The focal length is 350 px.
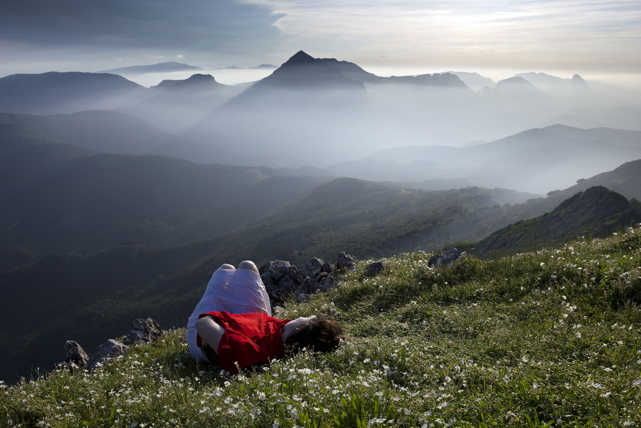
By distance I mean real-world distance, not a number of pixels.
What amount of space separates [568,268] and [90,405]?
27.4 feet

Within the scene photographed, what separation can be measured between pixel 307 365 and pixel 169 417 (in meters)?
1.79

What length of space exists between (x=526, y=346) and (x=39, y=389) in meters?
6.99

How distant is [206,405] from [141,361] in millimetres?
3888

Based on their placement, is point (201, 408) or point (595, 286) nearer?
point (201, 408)

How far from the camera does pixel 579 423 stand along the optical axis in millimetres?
3020

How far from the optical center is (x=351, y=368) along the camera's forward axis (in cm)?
475

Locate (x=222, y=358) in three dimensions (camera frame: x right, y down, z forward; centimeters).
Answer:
(-151, 222, 548)

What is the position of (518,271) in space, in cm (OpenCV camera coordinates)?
(441, 128, 786)

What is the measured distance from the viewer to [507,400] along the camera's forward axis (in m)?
3.42

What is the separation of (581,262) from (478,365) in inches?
163

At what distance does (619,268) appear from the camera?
21.1ft

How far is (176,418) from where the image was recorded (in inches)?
141

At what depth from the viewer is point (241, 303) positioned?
24.6 ft

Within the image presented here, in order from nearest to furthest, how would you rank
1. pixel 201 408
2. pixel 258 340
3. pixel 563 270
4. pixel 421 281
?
pixel 201 408, pixel 258 340, pixel 563 270, pixel 421 281

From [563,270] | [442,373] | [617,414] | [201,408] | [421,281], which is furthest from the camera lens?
[421,281]

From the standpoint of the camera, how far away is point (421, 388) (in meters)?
3.99

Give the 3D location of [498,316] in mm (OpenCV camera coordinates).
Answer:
(3098, 1793, 6176)

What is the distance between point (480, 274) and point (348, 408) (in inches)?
246

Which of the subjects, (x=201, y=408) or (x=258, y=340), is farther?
(x=258, y=340)

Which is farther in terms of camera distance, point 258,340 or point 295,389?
point 258,340

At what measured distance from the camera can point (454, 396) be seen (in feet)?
11.8

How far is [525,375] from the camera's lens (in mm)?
3816
